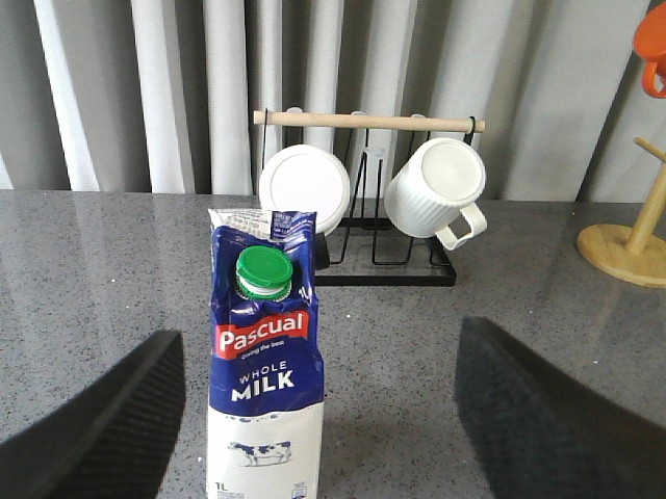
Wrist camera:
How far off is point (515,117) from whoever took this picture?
roughly 75.2 cm

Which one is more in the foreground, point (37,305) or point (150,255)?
point (37,305)

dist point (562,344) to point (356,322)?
roughly 21.0 cm

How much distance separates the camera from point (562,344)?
roughly 52.2 cm

